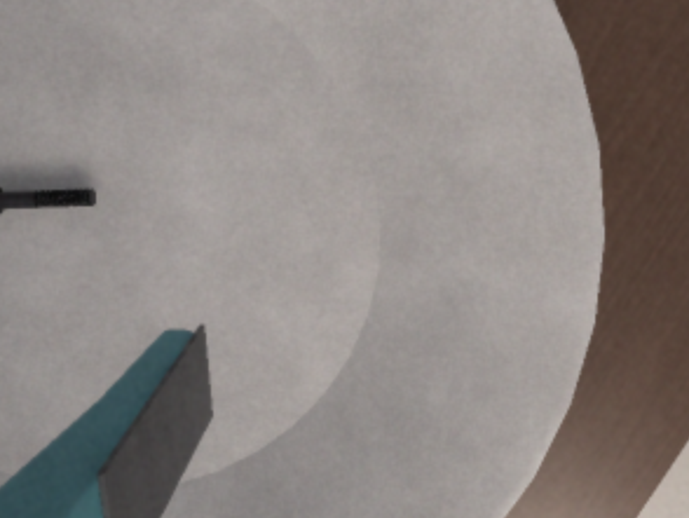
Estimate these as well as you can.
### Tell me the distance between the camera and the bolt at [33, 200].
17 cm

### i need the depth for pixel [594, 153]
15 cm

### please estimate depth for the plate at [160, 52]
17 cm

